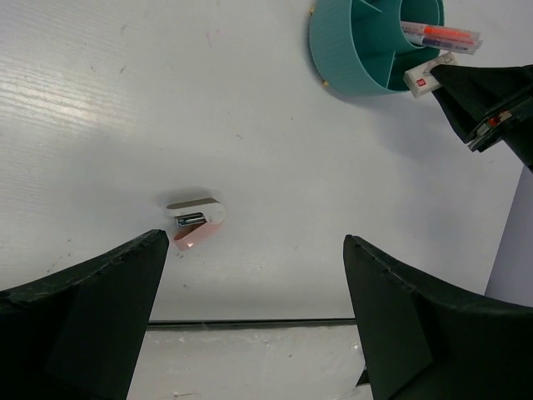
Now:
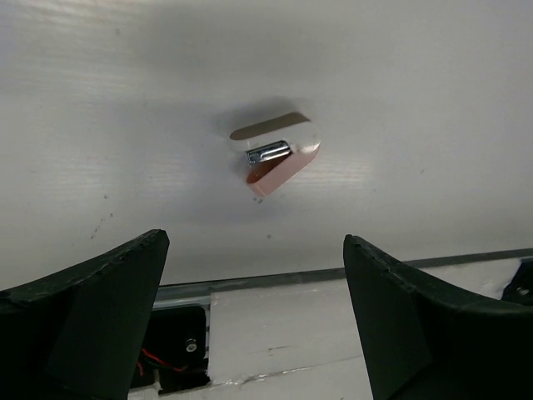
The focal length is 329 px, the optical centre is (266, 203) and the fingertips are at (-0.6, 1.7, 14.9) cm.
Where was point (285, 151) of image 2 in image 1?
[202, 220]
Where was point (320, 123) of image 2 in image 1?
[226, 207]
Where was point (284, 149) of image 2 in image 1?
[201, 219]
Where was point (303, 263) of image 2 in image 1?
[209, 313]
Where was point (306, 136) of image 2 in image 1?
[216, 212]
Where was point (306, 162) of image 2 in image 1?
[215, 229]
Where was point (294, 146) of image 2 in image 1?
[208, 217]
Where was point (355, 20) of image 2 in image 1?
[249, 151]
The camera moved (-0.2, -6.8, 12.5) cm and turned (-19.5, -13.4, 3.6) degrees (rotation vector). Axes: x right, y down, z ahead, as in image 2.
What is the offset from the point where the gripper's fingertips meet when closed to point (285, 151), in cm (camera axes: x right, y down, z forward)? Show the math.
Same point in image 1: (202, 220)
Lens distortion: small
With the camera's turn undone = (202, 220) rotated by (19.5, 13.4, -3.6) degrees = (277, 107)
Parallax in y = 107 - 151 = -44 px
Pixels from centre = 107 - 203 = -96 px
Depth = (focal length * move down - pixels from centre * move ahead) / parallax = (329 * (-6.8) - (-96) * 12.5) / (-44) = (-2237.2 - (-1200)) / (-44) = -1037.2 / (-44) = 23.6 cm
Right of the camera = (x - centre x) * depth / focal length = (285 - 266) * 23.6 / 329 = 1.4 cm
Down from the camera = (y - centre y) * depth / focal length = (151 - 203) * 23.6 / 329 = -3.7 cm
Offset = (right, down, depth) - fingertips = (1.4, -3.7, 23.6) - (-0.6, 1.7, 14.9) = (2.0, -5.4, 8.7) cm
Would the fingertips close on that exact spot? no
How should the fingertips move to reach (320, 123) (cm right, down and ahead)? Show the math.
Same point in image 1: (226, 207)
Lens distortion: small
With the camera's turn undone = (226, 207) rotated by (19.5, 13.4, -3.6) degrees = (301, 91)
Parallax in y = 91 - 123 = -32 px
Pixels from centre = 91 - 203 = -112 px
Depth = (focal length * move down - pixels from centre * move ahead) / parallax = (329 * (-6.8) - (-112) * 12.5) / (-32) = (-2237.2 - (-1400)) / (-32) = -837.2 / (-32) = 26.2 cm
Right of the camera = (x - centre x) * depth / focal length = (320 - 266) * 26.2 / 329 = 4.3 cm
Down from the camera = (y - centre y) * depth / focal length = (123 - 203) * 26.2 / 329 = -6.4 cm
Offset = (right, down, depth) - fingertips = (4.3, -6.4, 26.2) - (-0.6, 1.7, 14.9) = (4.9, -8.1, 11.3) cm
Would the fingertips close on that exact spot? no
